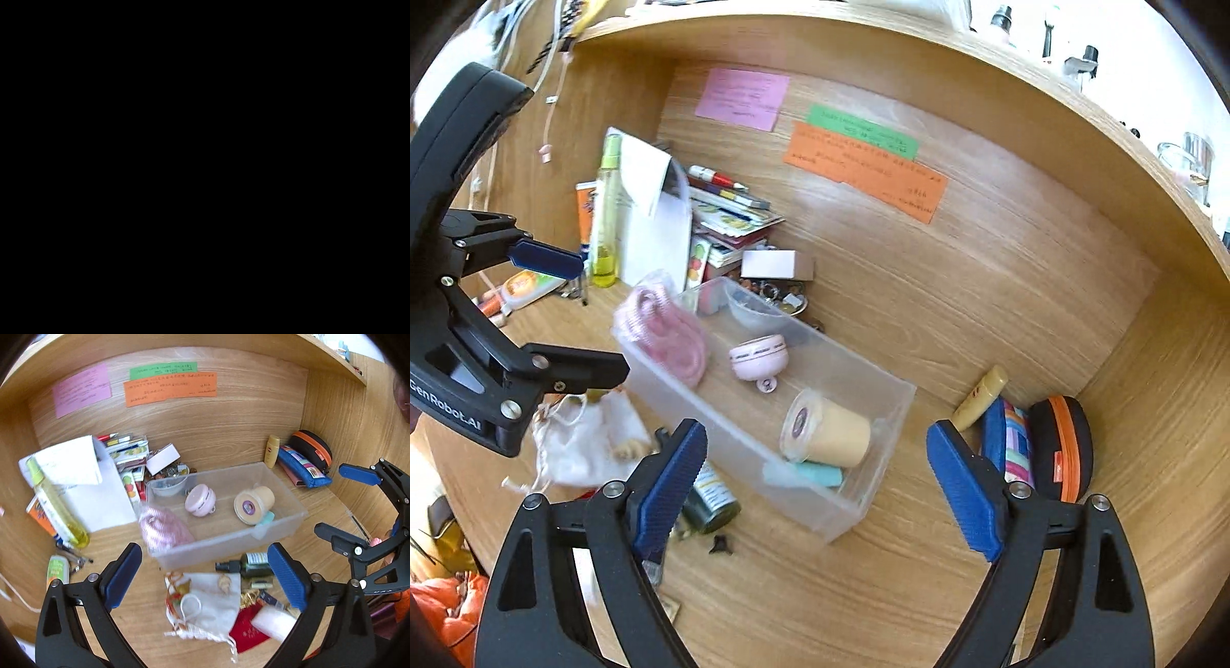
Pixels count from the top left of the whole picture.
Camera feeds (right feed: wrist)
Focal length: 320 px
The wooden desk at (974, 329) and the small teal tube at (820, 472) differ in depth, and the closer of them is the small teal tube.
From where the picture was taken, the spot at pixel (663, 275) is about 26.6 cm away.
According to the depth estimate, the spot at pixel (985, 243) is 32.6 cm from the camera.
